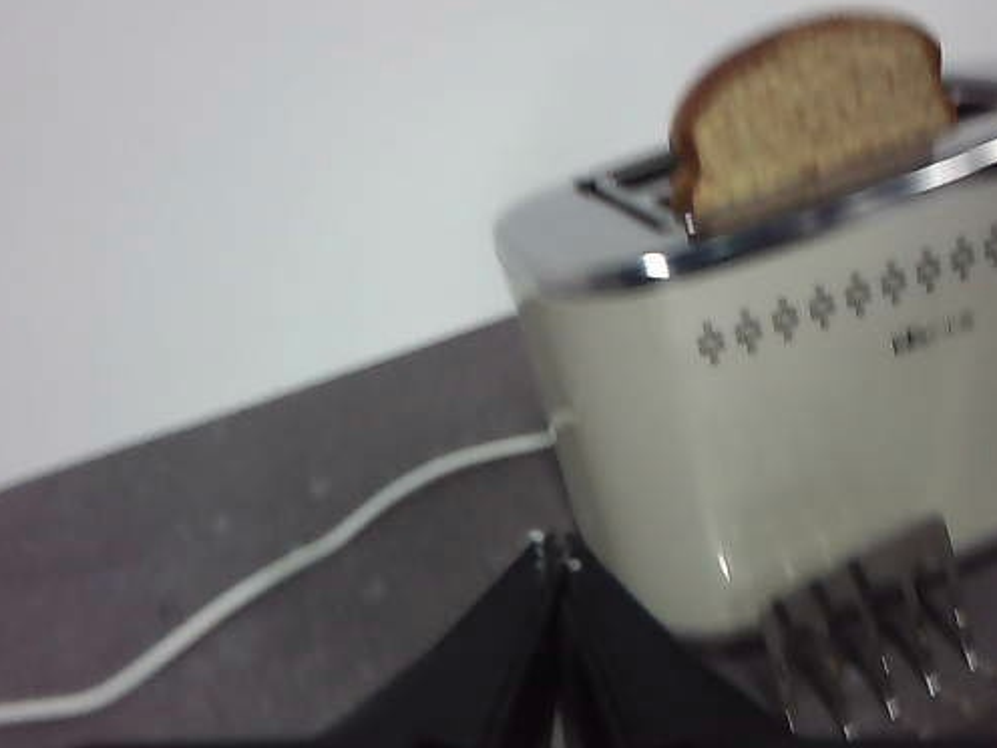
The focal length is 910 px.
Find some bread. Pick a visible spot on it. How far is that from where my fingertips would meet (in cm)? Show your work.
Where the fingertips would meet: pixel (555, 565), depth ≈ 13.3 cm
Bread: pixel (829, 97), depth ≈ 31.2 cm
Forward = object depth − fingertip depth = 31.2 − 13.3 = 17.9 cm
Right of the fingertips ≈ 9.3 cm
Down from the fingertips ≈ -12.4 cm
Distance = √(forward² + right² + down²) = √(17.9² + 9.3² + (-12.4)²) = 23.7 cm
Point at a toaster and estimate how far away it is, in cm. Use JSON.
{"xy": [923, 340], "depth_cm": 32.1}
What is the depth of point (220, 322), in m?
0.748
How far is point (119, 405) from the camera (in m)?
0.746
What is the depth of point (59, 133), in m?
0.659
